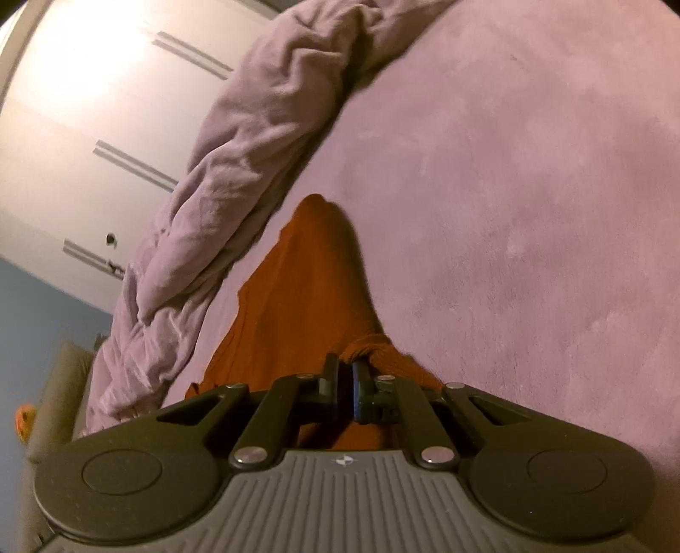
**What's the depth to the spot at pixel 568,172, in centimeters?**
Roughly 11.0 centimeters from the viewpoint.

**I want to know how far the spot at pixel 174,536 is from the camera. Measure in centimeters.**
Maybe 3.2 centimeters.

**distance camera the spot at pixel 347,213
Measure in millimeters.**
I'd say 261 millimeters.

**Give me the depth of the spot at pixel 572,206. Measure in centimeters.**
Somewhere near 10.5 centimeters.

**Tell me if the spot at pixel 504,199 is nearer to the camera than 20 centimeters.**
yes

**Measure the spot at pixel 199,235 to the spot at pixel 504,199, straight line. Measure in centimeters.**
About 43.9 centimeters.

